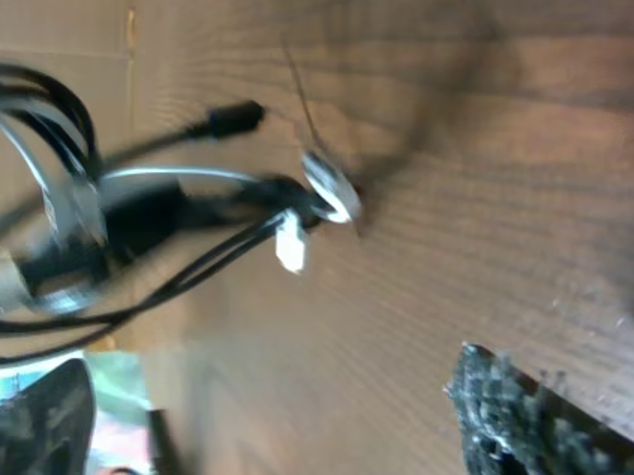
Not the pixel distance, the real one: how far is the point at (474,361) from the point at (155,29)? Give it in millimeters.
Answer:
Looks like 643 mm.
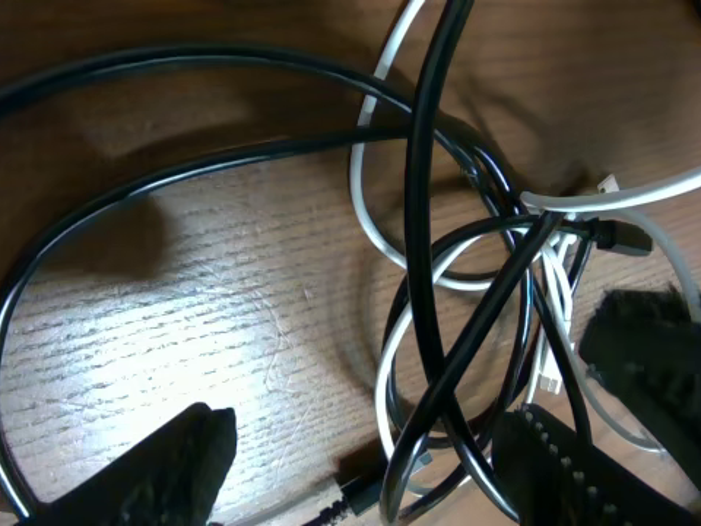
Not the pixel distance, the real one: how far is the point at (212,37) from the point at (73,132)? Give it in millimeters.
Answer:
Looks like 34 mm.
